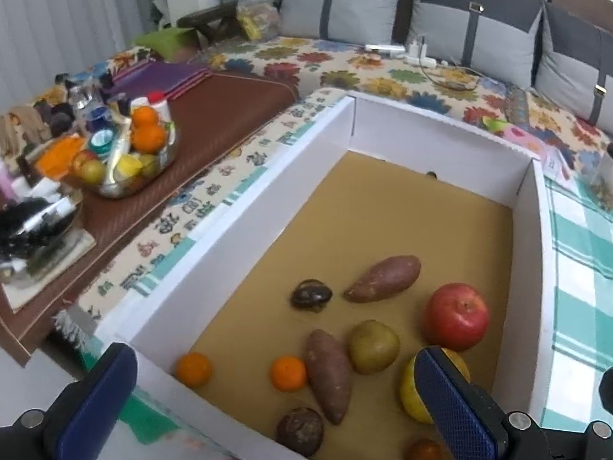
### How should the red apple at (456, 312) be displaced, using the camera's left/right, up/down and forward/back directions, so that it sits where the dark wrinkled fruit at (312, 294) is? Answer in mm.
128 to the left, 13 up and 60 forward

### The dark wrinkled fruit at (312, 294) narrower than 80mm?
yes

